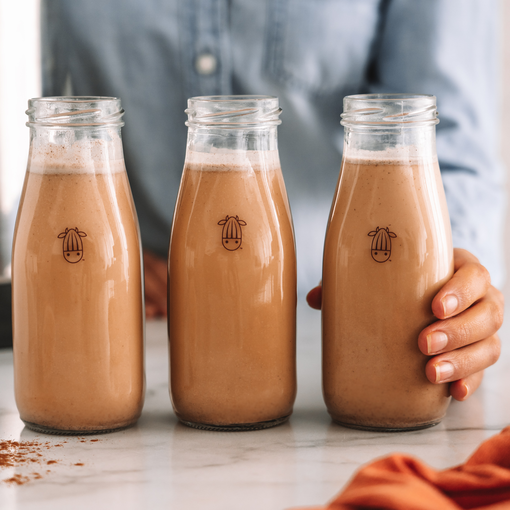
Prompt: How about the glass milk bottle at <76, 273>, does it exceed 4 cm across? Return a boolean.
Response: true

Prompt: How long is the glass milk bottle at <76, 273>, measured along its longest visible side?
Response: 17.3 cm

